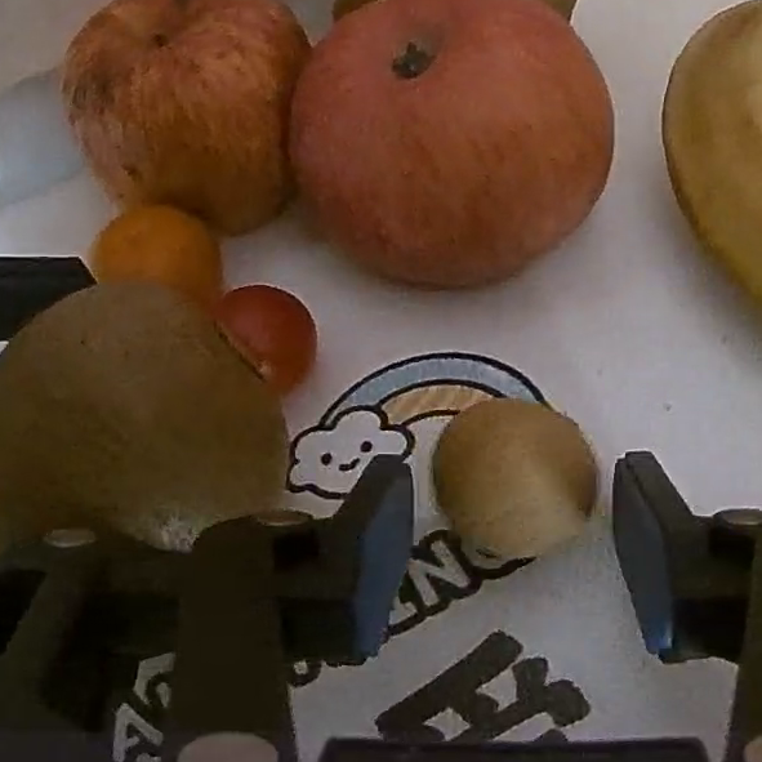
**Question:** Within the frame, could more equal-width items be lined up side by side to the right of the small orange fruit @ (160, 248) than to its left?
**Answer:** yes

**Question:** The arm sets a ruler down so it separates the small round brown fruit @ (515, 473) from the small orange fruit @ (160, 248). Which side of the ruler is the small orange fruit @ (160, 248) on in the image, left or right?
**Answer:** left

